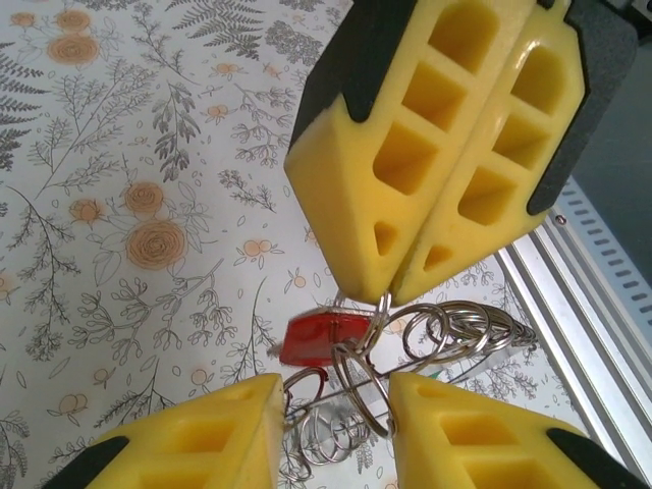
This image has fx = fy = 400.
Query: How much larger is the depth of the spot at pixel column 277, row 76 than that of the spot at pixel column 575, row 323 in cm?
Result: Subtracting the depth of the spot at pixel column 575, row 323 from that of the spot at pixel column 277, row 76 gives 7 cm.
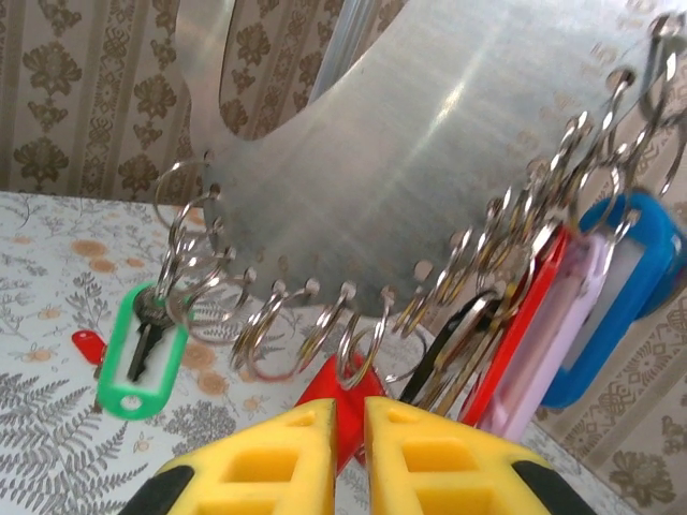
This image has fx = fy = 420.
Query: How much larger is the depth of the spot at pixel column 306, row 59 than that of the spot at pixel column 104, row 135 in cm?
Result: Subtracting the depth of the spot at pixel column 104, row 135 from that of the spot at pixel column 306, row 59 gives 15 cm.
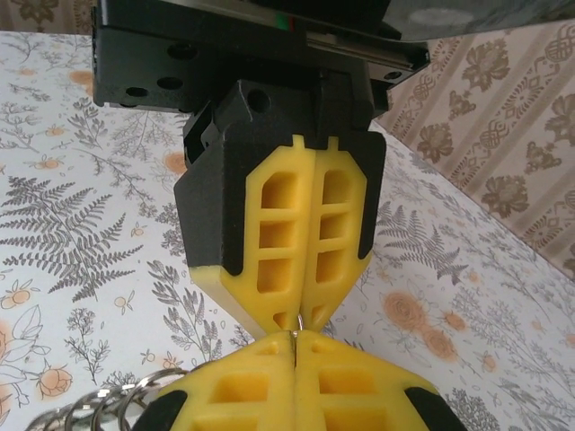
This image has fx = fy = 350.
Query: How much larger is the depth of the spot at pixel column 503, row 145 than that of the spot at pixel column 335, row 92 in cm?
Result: Subtracting the depth of the spot at pixel column 335, row 92 from that of the spot at pixel column 503, row 145 gives 42 cm.
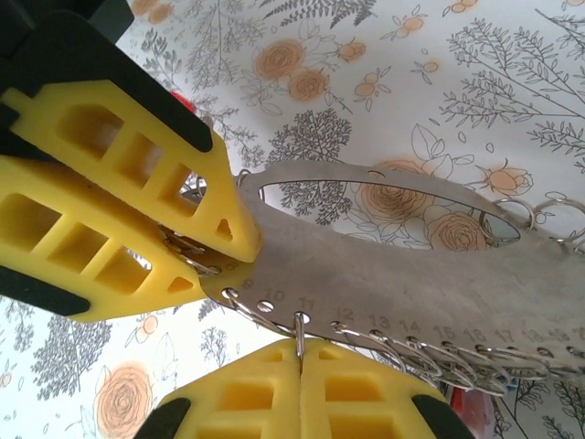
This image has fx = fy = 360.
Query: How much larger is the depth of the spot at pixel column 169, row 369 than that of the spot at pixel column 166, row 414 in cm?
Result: Subtracting the depth of the spot at pixel column 166, row 414 from that of the spot at pixel column 169, row 369 gives 14 cm.
